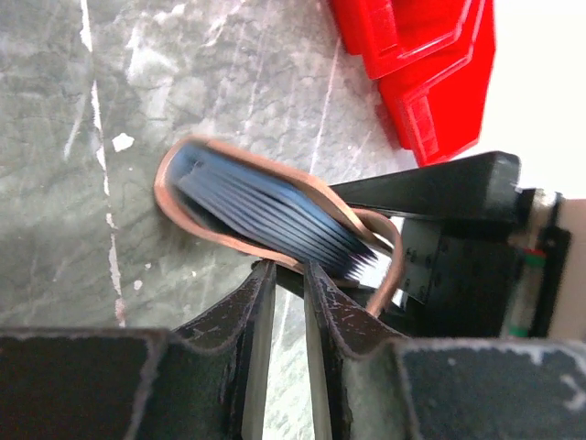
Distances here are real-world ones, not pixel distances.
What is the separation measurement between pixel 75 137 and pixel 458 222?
145mm

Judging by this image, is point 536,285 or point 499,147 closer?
point 536,285

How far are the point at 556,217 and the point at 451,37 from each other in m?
0.195

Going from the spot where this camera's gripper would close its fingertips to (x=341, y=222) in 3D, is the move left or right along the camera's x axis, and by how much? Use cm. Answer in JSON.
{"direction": "right", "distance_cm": 2.0}

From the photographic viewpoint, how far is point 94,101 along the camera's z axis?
13.2cm

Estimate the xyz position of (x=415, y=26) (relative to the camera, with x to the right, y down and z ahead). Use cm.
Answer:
(9.6, -15.2, 27.6)

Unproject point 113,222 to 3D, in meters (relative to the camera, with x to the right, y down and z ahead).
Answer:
(-0.071, 0.000, 0.143)

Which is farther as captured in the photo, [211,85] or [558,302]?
[211,85]

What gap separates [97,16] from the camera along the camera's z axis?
130 millimetres

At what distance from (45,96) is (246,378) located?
116mm

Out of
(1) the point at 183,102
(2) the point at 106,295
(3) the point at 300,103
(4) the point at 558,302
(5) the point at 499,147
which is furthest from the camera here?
(5) the point at 499,147

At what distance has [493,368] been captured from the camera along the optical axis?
3.1 cm

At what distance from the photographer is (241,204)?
0.143m

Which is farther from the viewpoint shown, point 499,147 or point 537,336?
point 499,147

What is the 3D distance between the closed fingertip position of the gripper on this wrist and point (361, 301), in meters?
0.032

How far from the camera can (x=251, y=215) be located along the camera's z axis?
0.463 ft

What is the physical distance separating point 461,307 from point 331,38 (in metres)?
0.215

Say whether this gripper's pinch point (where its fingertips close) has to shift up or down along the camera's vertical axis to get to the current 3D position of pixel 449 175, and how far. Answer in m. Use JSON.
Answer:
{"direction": "up", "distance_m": 0.035}

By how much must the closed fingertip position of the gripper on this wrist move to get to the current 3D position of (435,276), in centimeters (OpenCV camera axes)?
(6.1, 0.5, 0.6)

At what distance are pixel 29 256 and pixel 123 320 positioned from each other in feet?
0.151

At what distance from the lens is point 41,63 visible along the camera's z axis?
0.385ft

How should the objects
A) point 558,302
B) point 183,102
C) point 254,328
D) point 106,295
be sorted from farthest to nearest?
point 183,102 → point 106,295 → point 558,302 → point 254,328

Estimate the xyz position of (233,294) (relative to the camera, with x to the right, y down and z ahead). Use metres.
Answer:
(-0.017, 0.021, 0.102)

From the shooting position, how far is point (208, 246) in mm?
186

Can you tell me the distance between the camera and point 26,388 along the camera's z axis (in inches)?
1.21

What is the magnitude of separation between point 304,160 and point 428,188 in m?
0.127

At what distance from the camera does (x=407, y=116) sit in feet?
1.072
